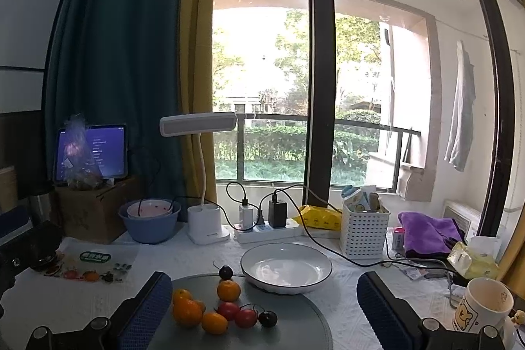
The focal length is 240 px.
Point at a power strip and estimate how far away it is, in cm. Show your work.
Location: (264, 232)
Endpoints: (234, 237), (300, 226)
Apparent size = √((300 - 234)² + (237 - 226)²) = 67 px
True size ≈ 18.0 cm
Depth = focal length · true size / apparent size = 240 · 18.0 / 67 = 64.5 cm
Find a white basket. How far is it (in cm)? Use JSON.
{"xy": [364, 230], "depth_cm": 49.9}
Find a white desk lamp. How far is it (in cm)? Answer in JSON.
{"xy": [205, 226], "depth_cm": 61.3}
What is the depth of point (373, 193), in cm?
50.9
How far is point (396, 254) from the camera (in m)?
0.52
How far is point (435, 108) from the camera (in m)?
1.67
